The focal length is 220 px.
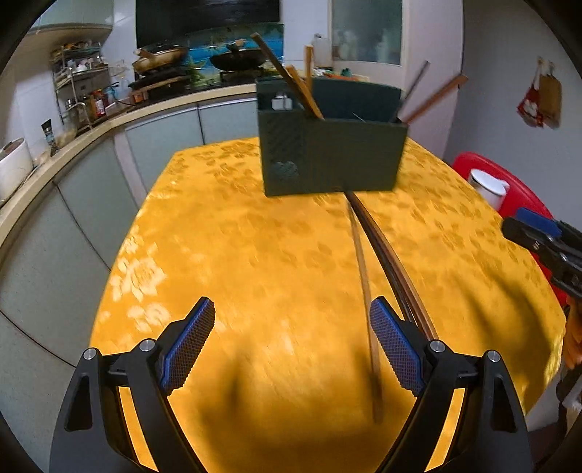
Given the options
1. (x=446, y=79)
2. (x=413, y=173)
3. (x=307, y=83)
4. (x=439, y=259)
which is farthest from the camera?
(x=446, y=79)

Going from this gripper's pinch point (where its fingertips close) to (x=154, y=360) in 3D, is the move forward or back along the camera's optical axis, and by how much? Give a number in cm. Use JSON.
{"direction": "back", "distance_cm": 6.8}

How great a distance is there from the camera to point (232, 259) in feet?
0.784

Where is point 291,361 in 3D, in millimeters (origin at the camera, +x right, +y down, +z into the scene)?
(1, 96, 162)

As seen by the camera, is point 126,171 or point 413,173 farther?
point 126,171

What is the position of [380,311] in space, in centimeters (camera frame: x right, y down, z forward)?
(4.4, 3.4, 10.0)

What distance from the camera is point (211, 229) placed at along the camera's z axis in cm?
27.5

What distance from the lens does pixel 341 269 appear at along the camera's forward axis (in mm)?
228

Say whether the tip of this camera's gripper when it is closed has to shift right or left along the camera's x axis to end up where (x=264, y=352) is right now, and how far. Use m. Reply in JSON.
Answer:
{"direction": "left", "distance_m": 0.021}

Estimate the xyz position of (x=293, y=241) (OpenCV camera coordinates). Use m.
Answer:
(0.003, -0.001, 0.258)

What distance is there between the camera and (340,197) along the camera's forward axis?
1.049 ft

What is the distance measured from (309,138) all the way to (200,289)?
21.7cm

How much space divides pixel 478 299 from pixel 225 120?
1.002 metres

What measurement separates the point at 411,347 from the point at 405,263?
0.594 feet

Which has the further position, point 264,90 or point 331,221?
point 331,221

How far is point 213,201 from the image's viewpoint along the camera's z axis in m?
0.319

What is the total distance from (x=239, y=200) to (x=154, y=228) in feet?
0.440

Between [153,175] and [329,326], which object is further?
[153,175]

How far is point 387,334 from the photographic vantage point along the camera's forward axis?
0.089 m

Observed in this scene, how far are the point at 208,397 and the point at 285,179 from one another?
272 mm

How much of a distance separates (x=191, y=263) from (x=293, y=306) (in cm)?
12.5

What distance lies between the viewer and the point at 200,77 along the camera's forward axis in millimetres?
1052

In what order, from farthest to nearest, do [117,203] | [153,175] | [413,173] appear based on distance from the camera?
[153,175] > [117,203] > [413,173]

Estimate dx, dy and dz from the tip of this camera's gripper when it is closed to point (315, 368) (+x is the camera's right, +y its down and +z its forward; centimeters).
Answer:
(2.0, 6.6, 2.6)

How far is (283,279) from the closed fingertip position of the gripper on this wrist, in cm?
9.0

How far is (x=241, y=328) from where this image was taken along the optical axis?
0.600 feet

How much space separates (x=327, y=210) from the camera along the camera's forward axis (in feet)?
0.974
